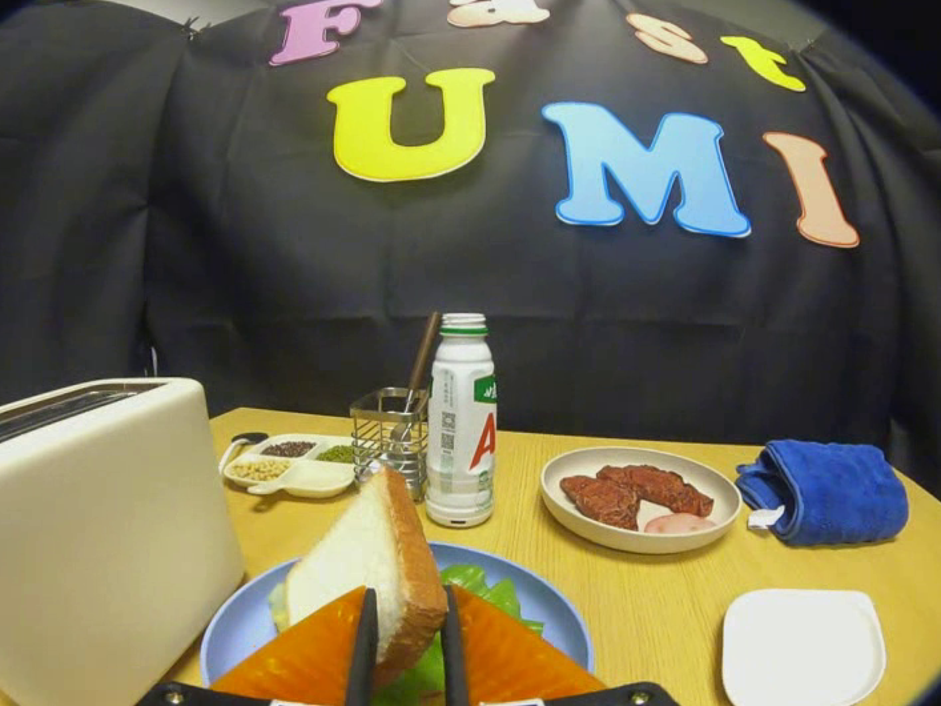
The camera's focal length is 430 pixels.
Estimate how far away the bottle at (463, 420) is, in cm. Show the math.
Physical span ~ 5.5 cm
Endpoints: (428, 419), (495, 421)
Span in pixels = sqrt((495 - 428)**2 + (421 - 419)**2) = 67 px
Depth = focal length * physical span / span in pixels = 430 * 5.5 / 67 = 35.3 cm
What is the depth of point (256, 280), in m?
0.72
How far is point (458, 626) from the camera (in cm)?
10.7
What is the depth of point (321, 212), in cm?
66.0
